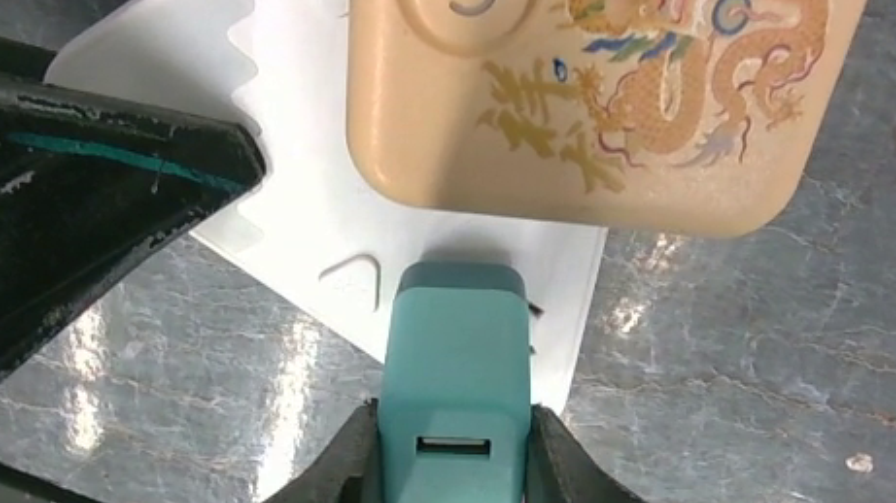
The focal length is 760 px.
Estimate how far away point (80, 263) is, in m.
0.136
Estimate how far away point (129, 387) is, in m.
0.259
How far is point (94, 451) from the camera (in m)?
0.281
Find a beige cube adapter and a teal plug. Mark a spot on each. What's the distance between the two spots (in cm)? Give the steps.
Beige cube adapter: pixel (607, 24), depth ≈ 10.1 cm
Teal plug: pixel (455, 375), depth ≈ 13.0 cm
Offset across the image ≈ 5.3 cm
Depth offset = 13.0 − 10.1 = 2.9 cm
Straight-line distance = √(offset across the image² + depth offset²) = √(5.3² + 2.9²) = 6.0 cm
